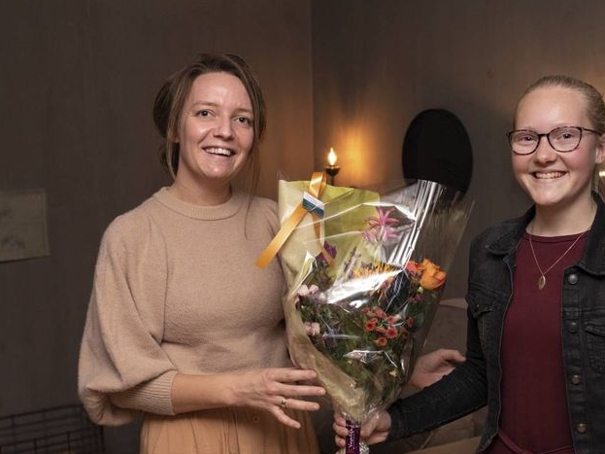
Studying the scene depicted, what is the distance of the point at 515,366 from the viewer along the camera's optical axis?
5.06 feet

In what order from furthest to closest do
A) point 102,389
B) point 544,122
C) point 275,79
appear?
point 275,79 → point 102,389 → point 544,122

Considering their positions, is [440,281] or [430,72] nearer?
[440,281]

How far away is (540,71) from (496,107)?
0.29m

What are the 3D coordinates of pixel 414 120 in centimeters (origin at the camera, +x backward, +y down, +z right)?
(-418, -53, 55)

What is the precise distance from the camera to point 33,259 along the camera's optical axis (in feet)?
14.5

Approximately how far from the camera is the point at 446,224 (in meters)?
1.64

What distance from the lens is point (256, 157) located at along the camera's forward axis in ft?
6.16

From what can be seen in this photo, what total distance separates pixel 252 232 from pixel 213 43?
3.18 m

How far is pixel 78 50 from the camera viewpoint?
4442mm

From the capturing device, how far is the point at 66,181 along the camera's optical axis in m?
4.45

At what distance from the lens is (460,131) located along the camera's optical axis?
388cm

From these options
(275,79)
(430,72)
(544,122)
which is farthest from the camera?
(275,79)

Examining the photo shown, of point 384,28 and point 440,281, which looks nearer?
point 440,281

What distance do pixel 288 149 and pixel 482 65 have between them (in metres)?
1.67

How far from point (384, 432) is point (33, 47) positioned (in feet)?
10.9

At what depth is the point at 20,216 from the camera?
4.35m

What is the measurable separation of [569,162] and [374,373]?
52cm

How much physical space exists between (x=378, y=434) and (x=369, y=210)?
444mm

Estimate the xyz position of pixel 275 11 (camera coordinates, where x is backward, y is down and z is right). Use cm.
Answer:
(-501, -126, -16)

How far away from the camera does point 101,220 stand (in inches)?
179

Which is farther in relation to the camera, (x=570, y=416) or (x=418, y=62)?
(x=418, y=62)

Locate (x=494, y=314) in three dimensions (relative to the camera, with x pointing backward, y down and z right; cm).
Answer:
(-156, 16, 36)
